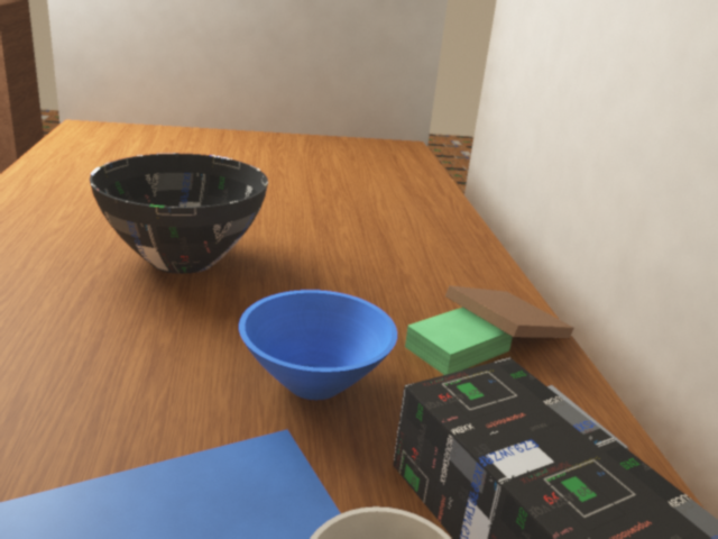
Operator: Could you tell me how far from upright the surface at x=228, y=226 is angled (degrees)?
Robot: 22
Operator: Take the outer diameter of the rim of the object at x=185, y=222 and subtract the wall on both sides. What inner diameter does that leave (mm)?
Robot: 194
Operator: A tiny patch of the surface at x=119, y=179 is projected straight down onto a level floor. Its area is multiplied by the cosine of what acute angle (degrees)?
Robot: 72
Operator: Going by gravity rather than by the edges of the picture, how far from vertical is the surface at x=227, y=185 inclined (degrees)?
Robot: 24
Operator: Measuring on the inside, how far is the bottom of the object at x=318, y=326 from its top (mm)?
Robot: 55
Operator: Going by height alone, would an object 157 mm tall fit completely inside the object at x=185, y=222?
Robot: nope
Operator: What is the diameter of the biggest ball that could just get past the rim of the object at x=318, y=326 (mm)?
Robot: 128
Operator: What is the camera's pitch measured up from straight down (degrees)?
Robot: 65
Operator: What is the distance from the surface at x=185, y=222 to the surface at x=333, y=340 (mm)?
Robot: 206
